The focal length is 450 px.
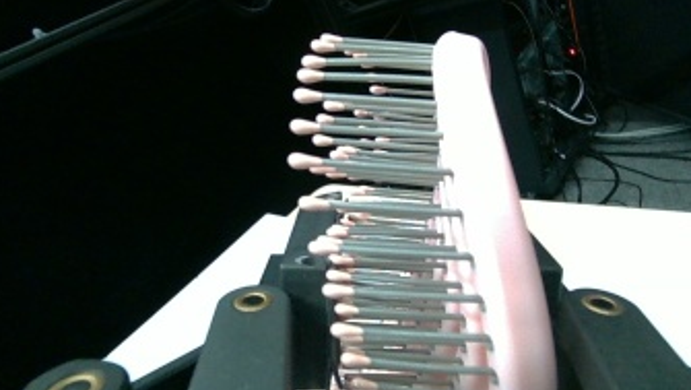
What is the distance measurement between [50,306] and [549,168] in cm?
129.7

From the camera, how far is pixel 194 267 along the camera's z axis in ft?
3.519

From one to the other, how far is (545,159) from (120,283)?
1157 mm

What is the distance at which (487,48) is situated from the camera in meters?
1.120

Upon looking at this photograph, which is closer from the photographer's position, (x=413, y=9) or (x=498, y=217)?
(x=498, y=217)

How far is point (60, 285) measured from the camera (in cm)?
90.4

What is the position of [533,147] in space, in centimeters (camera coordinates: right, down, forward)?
(52.5, -13.2, 123.7)

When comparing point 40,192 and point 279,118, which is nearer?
point 40,192

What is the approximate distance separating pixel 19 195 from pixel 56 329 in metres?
0.276

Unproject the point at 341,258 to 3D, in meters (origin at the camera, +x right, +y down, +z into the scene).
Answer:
(-0.001, 0.011, 0.076)

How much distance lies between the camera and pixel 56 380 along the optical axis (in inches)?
2.21

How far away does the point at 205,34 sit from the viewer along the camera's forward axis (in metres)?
1.039

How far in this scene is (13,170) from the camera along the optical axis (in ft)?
2.738

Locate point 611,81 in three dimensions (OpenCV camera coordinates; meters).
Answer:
(0.885, -0.377, 1.459)

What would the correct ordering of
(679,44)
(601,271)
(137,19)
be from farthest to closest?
(679,44)
(137,19)
(601,271)

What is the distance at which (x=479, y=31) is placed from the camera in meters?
1.104

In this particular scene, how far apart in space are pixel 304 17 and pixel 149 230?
2.247 ft

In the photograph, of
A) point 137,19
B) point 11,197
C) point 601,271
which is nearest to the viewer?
point 601,271

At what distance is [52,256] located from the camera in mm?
892

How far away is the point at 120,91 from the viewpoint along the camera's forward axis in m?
0.933

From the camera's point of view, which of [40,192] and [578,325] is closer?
[578,325]

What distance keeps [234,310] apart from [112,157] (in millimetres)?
992

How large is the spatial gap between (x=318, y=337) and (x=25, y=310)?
1.018 m
